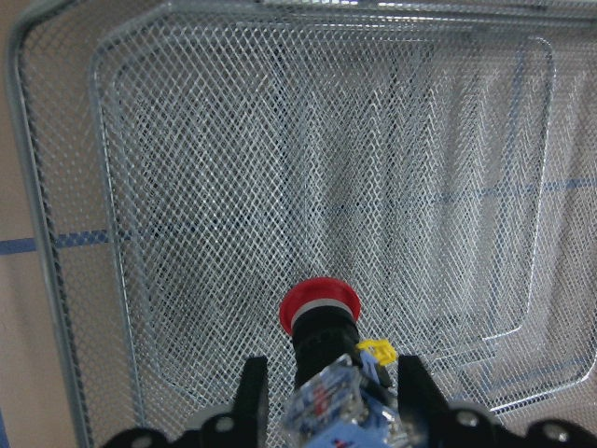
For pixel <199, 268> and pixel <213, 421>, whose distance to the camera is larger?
pixel <199, 268>

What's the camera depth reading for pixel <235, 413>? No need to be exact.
12 centimetres

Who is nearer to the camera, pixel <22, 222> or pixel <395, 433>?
pixel <395, 433>

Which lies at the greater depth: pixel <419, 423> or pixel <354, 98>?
pixel <354, 98>

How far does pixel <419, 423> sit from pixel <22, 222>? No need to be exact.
29 centimetres

